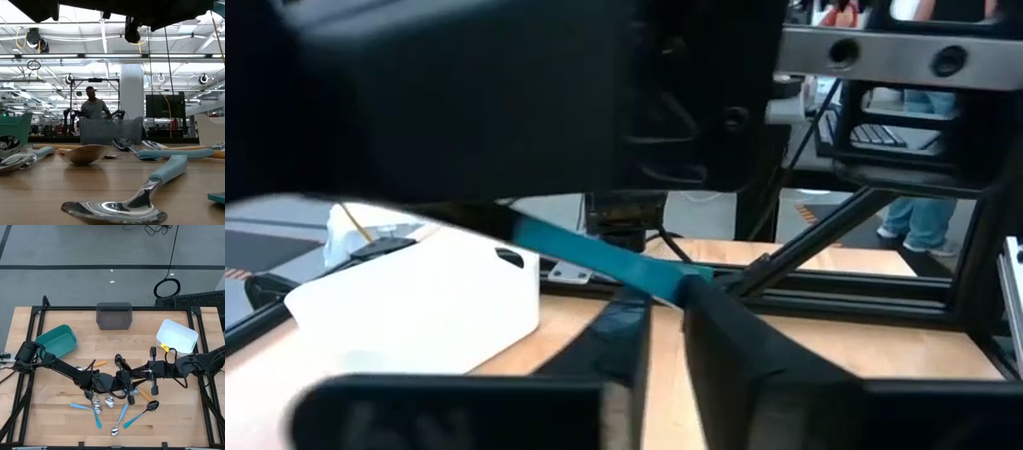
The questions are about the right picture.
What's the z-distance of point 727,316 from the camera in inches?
3.1 inches or so.
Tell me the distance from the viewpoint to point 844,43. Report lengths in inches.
Depth: 3.6 inches.
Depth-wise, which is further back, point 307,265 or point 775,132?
Looks like point 307,265.
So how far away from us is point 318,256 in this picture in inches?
97.2 inches, roughly.
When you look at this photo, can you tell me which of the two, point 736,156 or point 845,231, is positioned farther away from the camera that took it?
Point 845,231 is deeper.
